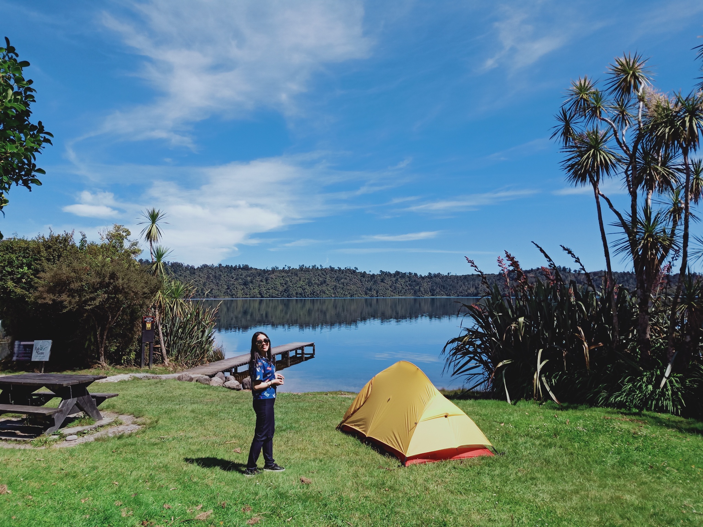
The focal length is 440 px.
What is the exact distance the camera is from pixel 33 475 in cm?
573

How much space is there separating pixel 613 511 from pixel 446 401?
2.95m

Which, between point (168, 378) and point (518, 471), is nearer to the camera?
point (518, 471)

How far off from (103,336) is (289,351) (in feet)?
47.2

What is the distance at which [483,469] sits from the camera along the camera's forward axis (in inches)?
277

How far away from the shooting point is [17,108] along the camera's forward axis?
4.06 m

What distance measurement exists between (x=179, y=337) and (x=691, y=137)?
20.1m

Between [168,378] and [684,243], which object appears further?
[168,378]

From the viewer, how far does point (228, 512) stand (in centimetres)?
512

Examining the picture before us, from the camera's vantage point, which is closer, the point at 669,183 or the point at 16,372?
the point at 669,183

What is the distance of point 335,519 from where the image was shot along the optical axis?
5180mm

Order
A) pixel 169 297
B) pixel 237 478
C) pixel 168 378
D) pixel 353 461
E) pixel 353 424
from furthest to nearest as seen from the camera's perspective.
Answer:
pixel 169 297, pixel 168 378, pixel 353 424, pixel 353 461, pixel 237 478

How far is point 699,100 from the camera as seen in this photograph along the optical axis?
1048 centimetres

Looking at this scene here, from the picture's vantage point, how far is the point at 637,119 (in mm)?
12508

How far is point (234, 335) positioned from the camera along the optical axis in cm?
4447

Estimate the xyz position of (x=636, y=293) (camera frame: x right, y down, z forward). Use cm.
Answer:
(783, 82, 1220)

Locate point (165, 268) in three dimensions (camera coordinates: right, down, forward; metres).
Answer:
(-9.99, 0.27, 23.89)

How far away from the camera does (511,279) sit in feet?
46.9

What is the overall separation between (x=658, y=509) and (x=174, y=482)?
631 cm

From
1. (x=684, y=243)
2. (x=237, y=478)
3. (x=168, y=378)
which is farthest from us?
(x=168, y=378)

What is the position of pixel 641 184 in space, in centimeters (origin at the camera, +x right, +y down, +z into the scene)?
(807, -221, 1237)

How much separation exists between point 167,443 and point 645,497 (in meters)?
7.39

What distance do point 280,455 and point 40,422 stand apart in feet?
16.2
